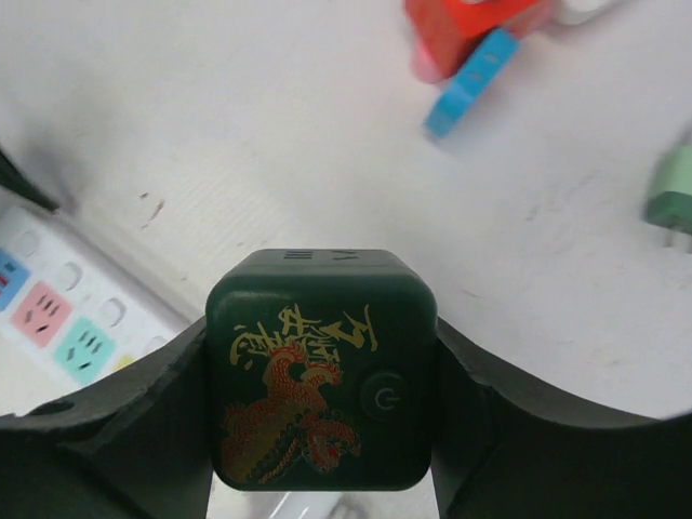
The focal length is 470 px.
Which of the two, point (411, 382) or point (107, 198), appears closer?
point (411, 382)

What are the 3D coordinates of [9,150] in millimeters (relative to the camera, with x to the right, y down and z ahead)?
(-274, -88, 366)

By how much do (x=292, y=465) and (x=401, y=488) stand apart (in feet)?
0.093

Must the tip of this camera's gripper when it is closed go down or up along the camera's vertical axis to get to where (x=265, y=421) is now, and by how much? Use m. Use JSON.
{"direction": "down", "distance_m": 0.020}

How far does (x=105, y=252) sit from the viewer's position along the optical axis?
0.340 meters

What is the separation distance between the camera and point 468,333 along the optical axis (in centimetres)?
30.2

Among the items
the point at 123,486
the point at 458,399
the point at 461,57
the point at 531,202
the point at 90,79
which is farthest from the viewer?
the point at 90,79

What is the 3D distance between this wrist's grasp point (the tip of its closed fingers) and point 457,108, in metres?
0.162

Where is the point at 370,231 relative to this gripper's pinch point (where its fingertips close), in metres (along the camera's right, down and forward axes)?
(0.023, -0.038, 0.172)

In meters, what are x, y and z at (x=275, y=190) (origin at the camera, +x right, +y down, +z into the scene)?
(-0.051, -0.049, 0.333)

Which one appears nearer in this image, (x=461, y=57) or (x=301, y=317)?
(x=301, y=317)

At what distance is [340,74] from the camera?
13.53 inches

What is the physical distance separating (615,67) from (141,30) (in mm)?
356

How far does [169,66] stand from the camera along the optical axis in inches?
14.22

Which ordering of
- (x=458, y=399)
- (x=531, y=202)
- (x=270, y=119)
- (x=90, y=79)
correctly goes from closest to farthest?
(x=458, y=399)
(x=531, y=202)
(x=270, y=119)
(x=90, y=79)

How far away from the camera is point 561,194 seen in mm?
312

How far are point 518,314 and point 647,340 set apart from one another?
7.7 centimetres

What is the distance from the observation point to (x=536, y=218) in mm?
310

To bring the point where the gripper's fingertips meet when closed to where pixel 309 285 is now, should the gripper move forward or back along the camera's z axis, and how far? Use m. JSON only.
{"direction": "back", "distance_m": 0.041}

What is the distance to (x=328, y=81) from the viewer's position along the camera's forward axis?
1.127 ft

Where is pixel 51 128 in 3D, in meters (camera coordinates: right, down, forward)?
(-0.237, -0.106, 0.365)

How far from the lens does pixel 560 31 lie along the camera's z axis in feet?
1.086

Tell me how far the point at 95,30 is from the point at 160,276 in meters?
0.217

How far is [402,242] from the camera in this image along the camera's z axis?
1.039 ft

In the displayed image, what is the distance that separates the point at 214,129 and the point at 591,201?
268 millimetres

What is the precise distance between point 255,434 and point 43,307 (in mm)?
270

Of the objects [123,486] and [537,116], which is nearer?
[123,486]
